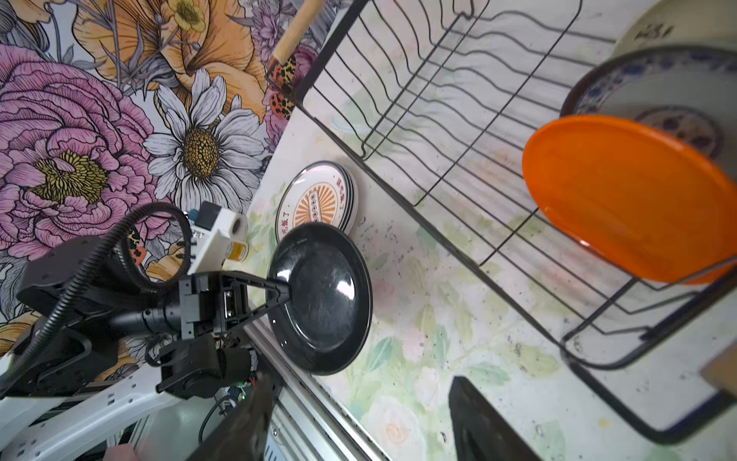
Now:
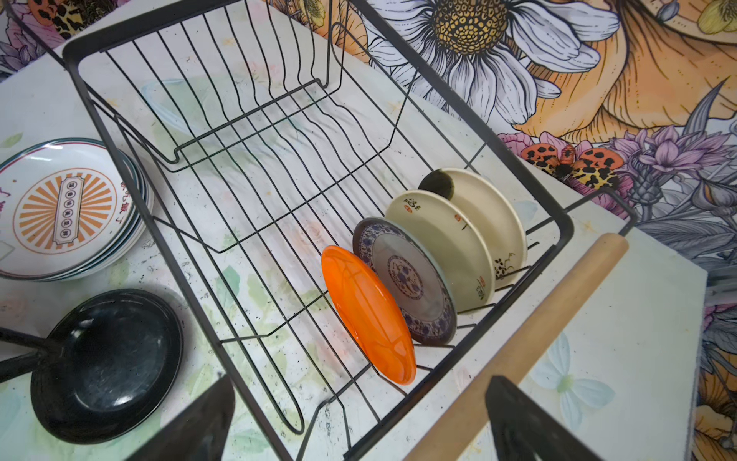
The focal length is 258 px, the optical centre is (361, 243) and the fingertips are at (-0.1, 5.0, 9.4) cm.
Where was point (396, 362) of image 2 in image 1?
[696, 248]
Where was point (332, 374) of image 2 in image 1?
[574, 302]
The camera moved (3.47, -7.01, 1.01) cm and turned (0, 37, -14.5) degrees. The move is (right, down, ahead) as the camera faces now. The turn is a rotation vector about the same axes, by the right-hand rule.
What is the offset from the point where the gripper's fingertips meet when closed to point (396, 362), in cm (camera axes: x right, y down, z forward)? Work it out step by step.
In image 1: (696, 248)
Lens distortion: small, but non-square pixels can throw off triangulation
Depth ~ 24.2 cm
Right of the camera ~ 3.3 cm
Down from the camera ~ 10.3 cm
From the fingertips = (right, down, depth) - fingertips = (3.3, 10.3, 24.2) - (-0.1, 5.0, 9.4) = (3.4, 5.3, 14.8) cm
Between the fingers? no
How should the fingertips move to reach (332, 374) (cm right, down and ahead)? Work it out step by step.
In image 1: (574, 302)
Lens distortion: small, but non-square pixels can throw off triangulation
Depth ~ 32.5 cm
Right of the camera ~ -3.5 cm
Down from the camera ~ 15.3 cm
From the fingertips = (right, down, depth) - fingertips = (-3.5, 15.3, 32.5) - (-0.1, 5.0, 9.4) = (-3.4, 10.3, 23.1) cm
Between the fingers? no
